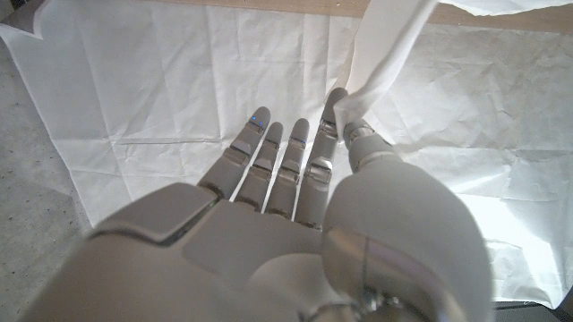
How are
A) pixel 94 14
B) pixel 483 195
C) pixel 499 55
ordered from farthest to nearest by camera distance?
pixel 483 195 > pixel 499 55 > pixel 94 14

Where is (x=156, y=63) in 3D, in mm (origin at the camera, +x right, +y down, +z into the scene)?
(-278, -202, 414)

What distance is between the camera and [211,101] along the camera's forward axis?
1.475 feet

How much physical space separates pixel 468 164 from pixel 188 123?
0.68 m

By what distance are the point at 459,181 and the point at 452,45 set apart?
11.60 inches

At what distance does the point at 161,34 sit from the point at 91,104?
8.44 inches

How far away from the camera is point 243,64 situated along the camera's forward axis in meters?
0.43

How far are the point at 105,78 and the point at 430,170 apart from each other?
0.76 m

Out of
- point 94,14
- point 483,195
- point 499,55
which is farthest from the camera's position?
point 483,195

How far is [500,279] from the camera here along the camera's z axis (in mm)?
701

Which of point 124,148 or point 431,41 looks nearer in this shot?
point 431,41

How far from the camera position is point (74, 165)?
0.48m

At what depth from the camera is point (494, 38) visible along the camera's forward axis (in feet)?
1.46

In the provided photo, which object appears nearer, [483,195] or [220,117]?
[220,117]

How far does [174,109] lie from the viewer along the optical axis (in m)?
0.45

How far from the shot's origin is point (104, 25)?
385 mm

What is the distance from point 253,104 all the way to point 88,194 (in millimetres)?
484

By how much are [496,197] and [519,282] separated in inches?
17.86

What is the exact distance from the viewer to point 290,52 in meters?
0.42

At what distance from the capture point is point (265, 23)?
0.40m

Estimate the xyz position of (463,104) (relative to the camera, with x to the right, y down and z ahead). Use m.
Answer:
(0.401, -0.137, 0.460)

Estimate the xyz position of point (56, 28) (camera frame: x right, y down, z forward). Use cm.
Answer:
(-44.3, -24.6, 37.9)
